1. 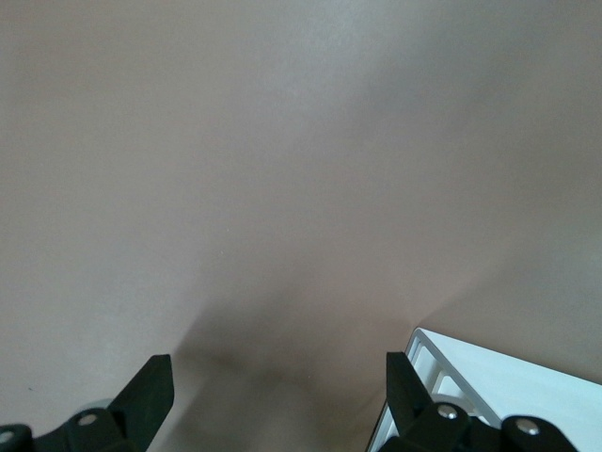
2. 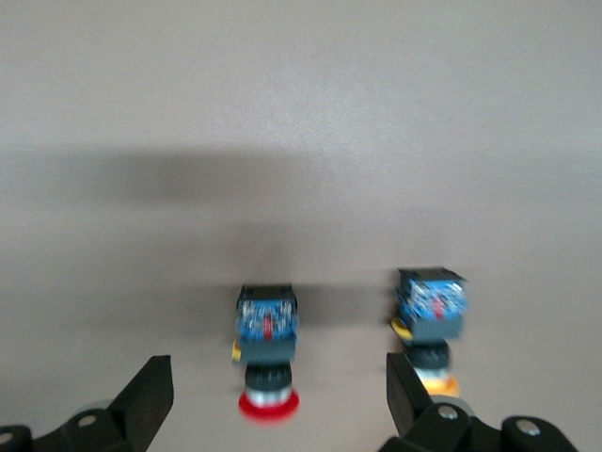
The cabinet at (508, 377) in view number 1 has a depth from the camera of 0.405 m.
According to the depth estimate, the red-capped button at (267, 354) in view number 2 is 0.209 m from the camera.
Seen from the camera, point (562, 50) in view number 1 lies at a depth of 0.433 m.
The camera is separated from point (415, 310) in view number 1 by 0.479 m.
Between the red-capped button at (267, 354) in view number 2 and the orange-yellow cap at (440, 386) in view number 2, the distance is 0.109 m.
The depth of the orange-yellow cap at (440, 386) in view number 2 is 0.223 m.
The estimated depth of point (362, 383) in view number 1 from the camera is 0.492 m.
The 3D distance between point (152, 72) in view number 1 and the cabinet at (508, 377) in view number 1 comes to 0.529 m.
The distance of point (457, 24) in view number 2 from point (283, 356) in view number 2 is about 0.217 m.
